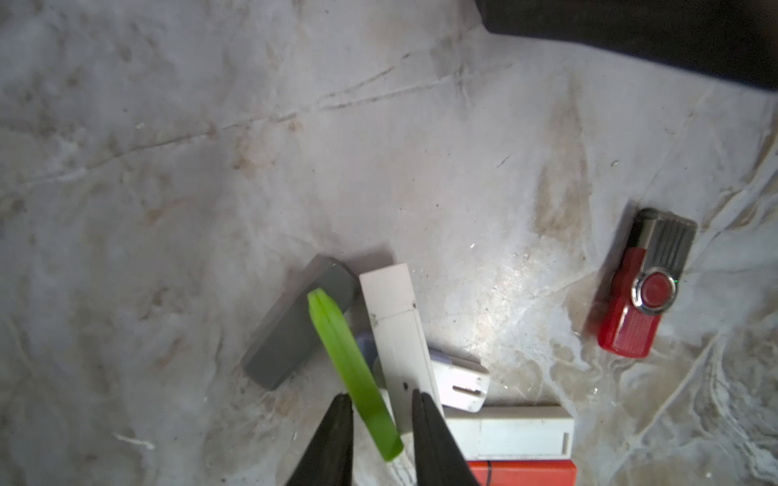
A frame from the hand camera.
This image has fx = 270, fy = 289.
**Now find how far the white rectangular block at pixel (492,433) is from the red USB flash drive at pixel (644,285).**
0.078 m

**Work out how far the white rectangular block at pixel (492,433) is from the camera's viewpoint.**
0.108 m

